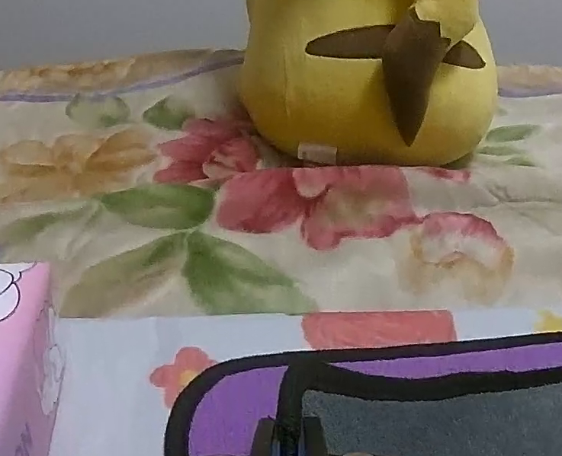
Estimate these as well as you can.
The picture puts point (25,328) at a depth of 17.2 centimetres.
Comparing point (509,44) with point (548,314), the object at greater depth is point (509,44).
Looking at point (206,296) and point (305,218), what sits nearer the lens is point (206,296).
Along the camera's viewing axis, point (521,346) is 25.0 centimetres out.
